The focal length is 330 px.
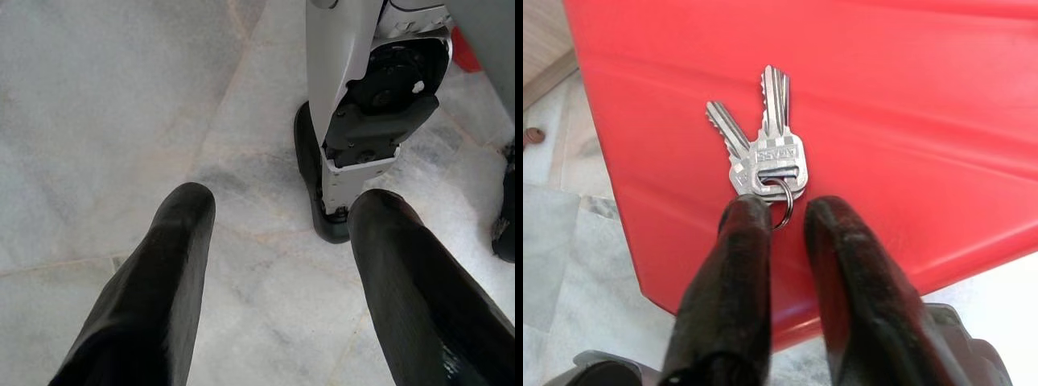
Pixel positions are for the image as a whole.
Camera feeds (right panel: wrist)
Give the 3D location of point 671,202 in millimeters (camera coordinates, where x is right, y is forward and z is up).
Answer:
(-42, 127, -6)

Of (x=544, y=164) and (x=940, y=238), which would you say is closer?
(x=940, y=238)

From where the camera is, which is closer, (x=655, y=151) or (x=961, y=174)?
(x=961, y=174)

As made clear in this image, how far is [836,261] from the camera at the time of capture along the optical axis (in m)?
0.065

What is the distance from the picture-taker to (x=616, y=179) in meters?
0.138

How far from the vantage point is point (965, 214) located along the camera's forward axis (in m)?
0.098

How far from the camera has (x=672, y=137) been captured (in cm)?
13.3

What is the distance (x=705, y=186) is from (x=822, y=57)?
68 millimetres

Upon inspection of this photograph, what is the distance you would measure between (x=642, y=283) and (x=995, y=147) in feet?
0.445

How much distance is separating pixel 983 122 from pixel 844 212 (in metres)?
0.062

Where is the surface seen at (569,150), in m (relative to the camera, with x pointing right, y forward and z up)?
(-0.505, 0.773, 0.088)

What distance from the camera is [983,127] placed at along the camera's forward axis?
0.104m

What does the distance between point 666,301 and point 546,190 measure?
84.3cm

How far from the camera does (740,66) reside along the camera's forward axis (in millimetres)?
132

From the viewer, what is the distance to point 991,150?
4.00 inches

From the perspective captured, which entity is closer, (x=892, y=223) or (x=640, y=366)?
(x=892, y=223)

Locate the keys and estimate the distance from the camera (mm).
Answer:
(765, 153), 115 mm

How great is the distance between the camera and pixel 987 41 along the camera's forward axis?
112 millimetres
